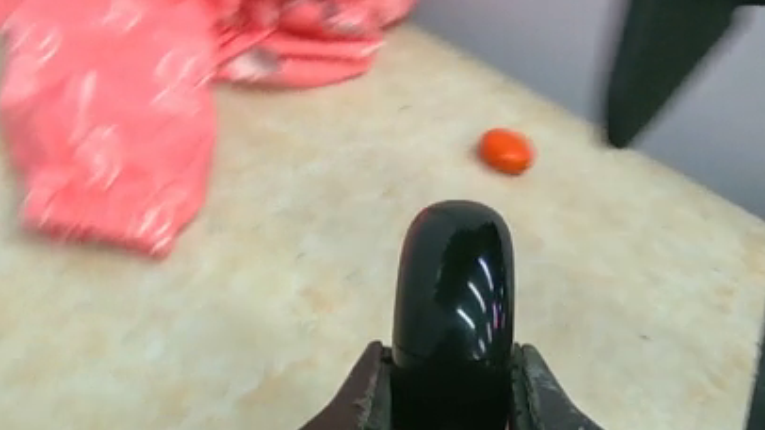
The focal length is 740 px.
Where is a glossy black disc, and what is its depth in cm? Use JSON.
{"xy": [453, 325], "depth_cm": 12.0}
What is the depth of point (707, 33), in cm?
16.2
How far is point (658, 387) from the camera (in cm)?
49.5
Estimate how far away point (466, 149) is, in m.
0.641
